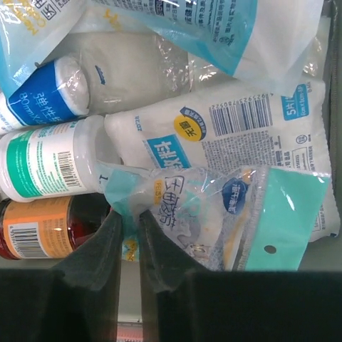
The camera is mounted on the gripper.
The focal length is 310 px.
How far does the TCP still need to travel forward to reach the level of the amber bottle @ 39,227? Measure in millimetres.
Roughly 16 mm.
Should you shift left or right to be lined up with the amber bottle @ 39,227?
I'm going with left.
